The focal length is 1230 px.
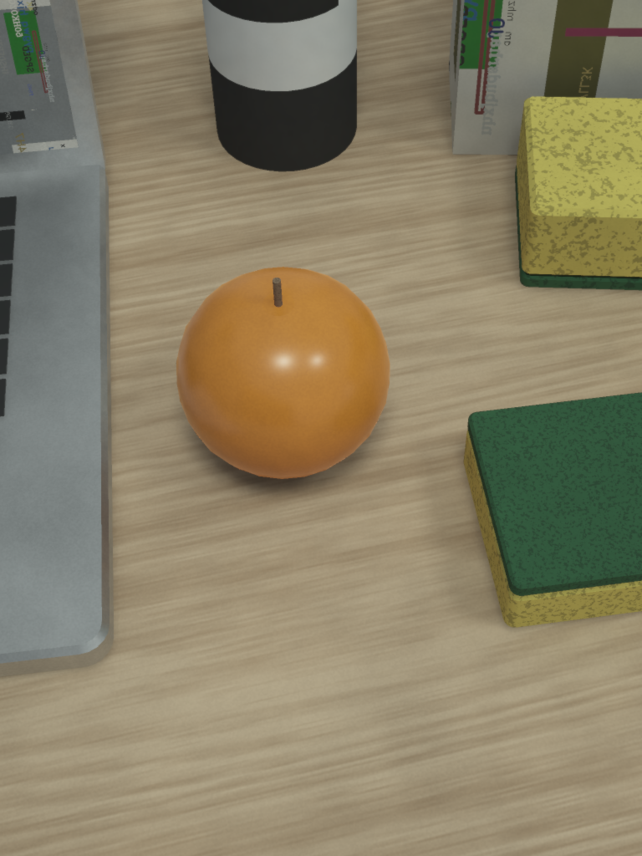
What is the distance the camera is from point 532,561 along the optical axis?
35.9 cm

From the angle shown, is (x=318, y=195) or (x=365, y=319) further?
(x=318, y=195)

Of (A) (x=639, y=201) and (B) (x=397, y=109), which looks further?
(B) (x=397, y=109)

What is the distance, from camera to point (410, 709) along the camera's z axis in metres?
0.36

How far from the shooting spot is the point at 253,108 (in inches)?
19.09

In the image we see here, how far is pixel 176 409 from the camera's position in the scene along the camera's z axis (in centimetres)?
43.1

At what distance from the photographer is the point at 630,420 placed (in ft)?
1.28

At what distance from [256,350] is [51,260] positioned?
13.2 cm

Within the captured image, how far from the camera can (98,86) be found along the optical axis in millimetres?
546

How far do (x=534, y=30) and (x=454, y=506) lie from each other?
19.0 centimetres

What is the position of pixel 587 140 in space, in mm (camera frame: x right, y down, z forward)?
(99, -107, 455)

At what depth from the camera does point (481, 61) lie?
47.4 centimetres

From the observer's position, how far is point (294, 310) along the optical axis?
1.218 ft

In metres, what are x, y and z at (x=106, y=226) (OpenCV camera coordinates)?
(-0.083, -0.079, 0.478)

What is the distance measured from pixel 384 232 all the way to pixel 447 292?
4.1cm

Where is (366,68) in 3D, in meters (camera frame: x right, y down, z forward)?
(0.020, -0.161, 0.549)

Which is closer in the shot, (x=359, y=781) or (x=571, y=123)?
(x=359, y=781)

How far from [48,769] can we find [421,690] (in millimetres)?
110

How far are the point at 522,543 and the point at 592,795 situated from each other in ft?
0.24

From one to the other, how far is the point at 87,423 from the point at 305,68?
0.17 metres

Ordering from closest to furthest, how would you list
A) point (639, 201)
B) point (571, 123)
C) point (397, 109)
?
point (639, 201) → point (571, 123) → point (397, 109)

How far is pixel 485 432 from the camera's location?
38.8cm

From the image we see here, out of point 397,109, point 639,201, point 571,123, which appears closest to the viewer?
point 639,201
